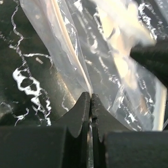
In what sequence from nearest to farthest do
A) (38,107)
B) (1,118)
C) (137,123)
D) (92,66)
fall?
(1,118) < (38,107) < (92,66) < (137,123)

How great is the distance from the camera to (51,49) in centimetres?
26.3

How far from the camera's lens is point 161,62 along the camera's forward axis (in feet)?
0.474

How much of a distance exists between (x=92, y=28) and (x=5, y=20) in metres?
0.138

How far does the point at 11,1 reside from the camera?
0.802ft

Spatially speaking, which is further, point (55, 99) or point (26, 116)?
point (55, 99)

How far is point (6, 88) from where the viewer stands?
224mm

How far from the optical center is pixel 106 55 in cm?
31.8

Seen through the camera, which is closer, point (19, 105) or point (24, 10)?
point (19, 105)

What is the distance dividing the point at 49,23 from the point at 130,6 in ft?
0.667

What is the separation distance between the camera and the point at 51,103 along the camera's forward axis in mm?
251

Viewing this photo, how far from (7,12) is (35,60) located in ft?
0.231

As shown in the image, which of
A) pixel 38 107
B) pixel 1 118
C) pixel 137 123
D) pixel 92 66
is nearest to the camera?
pixel 1 118

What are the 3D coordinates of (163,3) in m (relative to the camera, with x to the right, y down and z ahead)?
(0.204, -0.209, 0.452)

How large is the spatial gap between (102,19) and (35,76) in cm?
16.4

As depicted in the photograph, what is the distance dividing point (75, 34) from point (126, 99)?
146 millimetres

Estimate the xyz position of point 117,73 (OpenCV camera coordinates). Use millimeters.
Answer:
(59, -19, 321)

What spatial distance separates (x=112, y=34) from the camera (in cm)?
32.0

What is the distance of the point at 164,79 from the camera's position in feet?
0.505

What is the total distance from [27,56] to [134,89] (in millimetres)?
203

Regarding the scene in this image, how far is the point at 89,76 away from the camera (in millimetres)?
292

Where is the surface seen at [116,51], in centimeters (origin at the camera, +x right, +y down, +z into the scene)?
(5.9, -5.8, 32.2)
